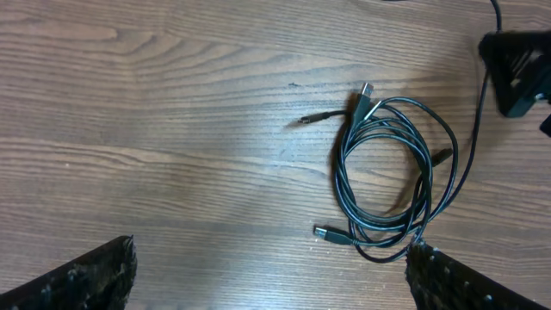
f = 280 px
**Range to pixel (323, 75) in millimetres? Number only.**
315

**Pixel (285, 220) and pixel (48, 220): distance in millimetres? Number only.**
244

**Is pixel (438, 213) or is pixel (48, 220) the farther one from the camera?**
pixel (438, 213)

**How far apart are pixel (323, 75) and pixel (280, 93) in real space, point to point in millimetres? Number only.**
53

